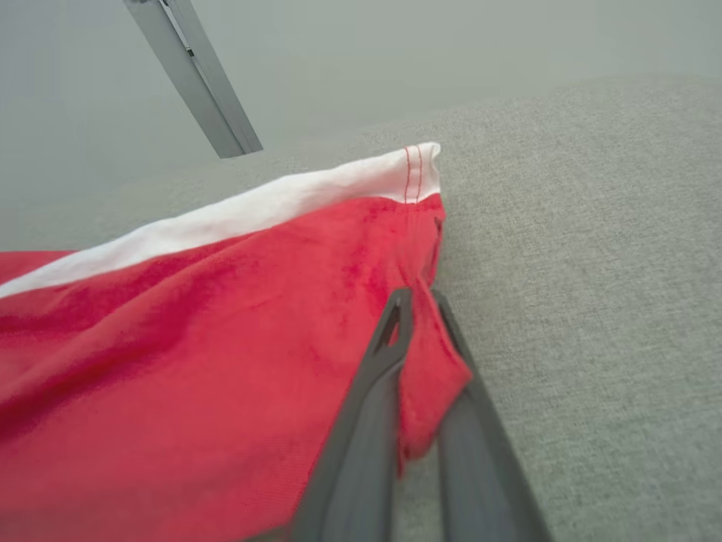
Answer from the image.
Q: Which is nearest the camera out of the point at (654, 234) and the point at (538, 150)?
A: the point at (654, 234)
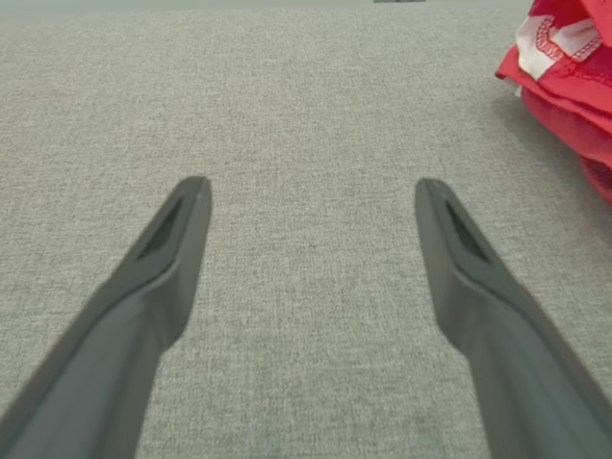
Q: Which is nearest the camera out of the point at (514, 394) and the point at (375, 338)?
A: the point at (514, 394)
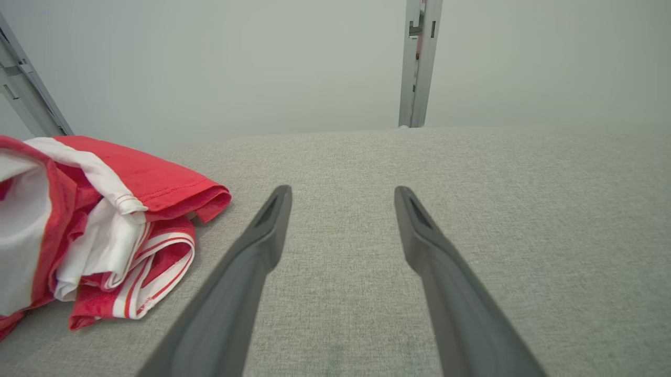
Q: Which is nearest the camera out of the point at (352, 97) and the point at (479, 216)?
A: the point at (479, 216)
